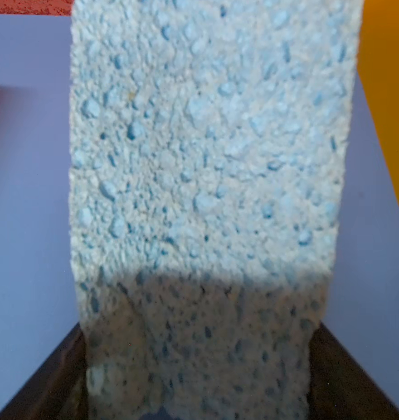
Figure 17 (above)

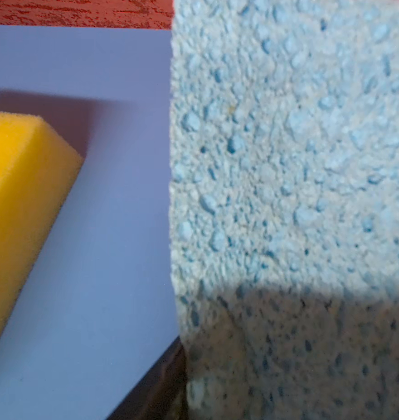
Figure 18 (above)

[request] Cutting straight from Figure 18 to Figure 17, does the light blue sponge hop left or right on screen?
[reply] left
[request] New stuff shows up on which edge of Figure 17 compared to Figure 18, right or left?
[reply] right
